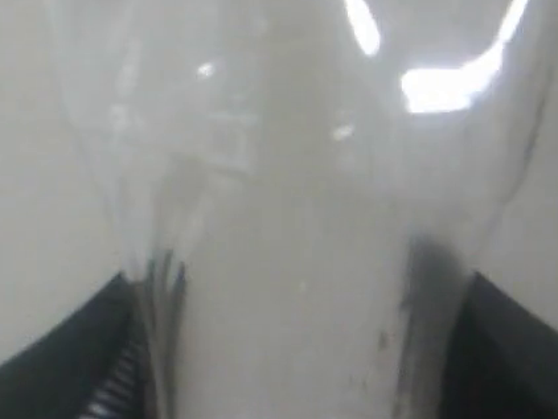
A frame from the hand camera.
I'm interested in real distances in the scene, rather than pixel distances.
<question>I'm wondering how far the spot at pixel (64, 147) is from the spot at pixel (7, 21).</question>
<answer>My estimate is 13.0 centimetres.</answer>
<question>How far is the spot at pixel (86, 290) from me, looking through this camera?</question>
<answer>It's about 43.1 centimetres away.</answer>
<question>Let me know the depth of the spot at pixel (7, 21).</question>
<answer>I'd say 51.0 centimetres.</answer>
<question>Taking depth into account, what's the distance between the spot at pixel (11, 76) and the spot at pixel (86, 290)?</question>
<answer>Around 18.5 centimetres.</answer>
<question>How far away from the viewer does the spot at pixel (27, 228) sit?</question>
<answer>Close to 45.9 centimetres.</answer>
